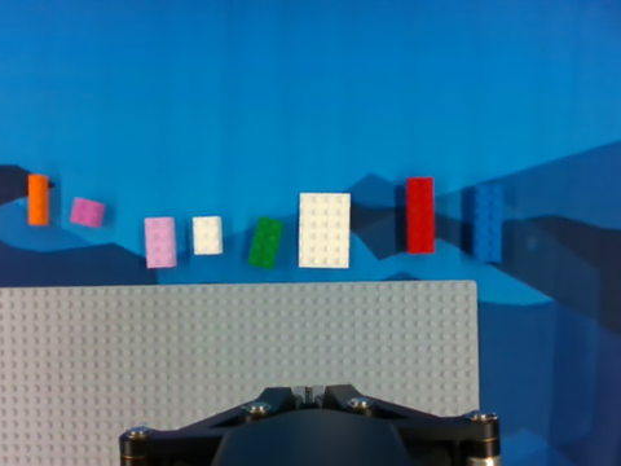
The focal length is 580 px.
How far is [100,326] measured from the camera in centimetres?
38.9

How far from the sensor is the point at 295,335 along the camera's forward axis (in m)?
0.380

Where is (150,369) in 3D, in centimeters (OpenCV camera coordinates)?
(-10.6, 9.0, 38.7)

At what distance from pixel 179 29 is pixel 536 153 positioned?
9.59 inches

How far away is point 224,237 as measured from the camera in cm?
38.4

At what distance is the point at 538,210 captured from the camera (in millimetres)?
368

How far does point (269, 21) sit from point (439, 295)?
208mm

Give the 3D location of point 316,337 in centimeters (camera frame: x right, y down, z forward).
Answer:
(0.4, 6.8, 37.9)

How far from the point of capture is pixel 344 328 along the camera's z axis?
377mm

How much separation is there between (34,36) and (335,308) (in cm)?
27.0

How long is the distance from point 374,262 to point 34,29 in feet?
0.898

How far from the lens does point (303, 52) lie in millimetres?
381

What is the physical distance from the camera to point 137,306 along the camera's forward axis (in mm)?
388

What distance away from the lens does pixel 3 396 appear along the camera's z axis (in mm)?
395

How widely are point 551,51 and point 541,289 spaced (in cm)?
14.9

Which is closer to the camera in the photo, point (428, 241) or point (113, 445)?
point (428, 241)

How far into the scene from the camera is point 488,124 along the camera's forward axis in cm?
37.1

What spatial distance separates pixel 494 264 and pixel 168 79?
24.3cm

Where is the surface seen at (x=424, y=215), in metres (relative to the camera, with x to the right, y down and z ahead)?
(0.071, -0.011, 0.364)
